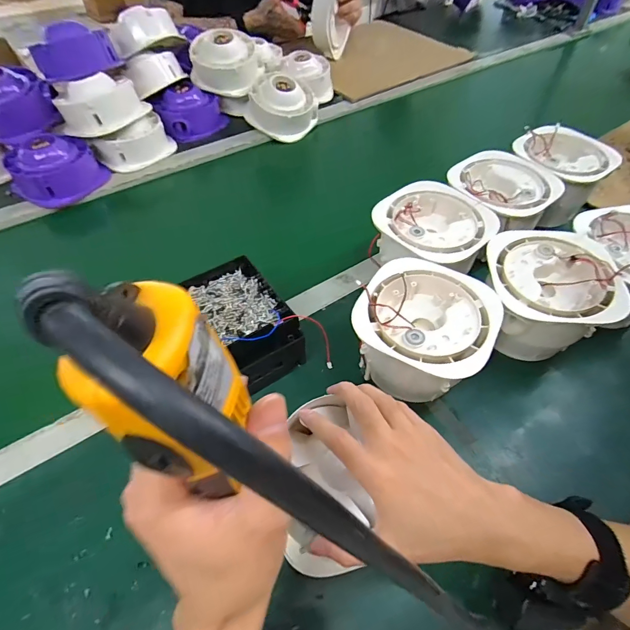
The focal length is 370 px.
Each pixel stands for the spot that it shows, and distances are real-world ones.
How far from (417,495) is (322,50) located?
115.8cm

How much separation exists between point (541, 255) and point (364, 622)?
41.8 centimetres

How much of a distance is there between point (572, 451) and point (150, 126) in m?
0.851

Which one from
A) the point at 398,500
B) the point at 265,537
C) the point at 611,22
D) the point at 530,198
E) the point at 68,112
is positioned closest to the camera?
the point at 265,537

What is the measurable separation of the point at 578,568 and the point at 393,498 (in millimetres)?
126

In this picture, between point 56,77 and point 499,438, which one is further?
point 56,77

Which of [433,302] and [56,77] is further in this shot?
[56,77]

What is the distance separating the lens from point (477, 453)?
0.366 m

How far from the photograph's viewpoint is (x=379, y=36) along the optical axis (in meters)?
1.702

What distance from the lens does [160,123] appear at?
2.472 ft

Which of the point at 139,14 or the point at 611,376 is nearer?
the point at 611,376

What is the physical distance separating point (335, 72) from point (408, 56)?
34.7 cm

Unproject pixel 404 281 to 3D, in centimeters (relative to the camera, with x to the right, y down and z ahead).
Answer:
(9.8, -3.4, 39.5)

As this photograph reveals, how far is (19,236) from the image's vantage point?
0.692m

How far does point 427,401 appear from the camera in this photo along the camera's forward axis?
0.404 metres

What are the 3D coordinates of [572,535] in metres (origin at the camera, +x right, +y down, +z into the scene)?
(0.176, 0.152, 0.230)

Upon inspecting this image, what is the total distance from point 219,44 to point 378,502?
0.912 m

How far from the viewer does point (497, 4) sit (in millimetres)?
1615

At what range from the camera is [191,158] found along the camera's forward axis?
0.753 meters

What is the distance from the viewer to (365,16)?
176.6 cm

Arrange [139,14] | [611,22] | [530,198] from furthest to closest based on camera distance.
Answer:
1. [611,22]
2. [139,14]
3. [530,198]

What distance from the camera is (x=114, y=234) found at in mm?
775

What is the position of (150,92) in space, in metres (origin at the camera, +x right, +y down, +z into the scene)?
(-0.315, -0.427, 0.765)
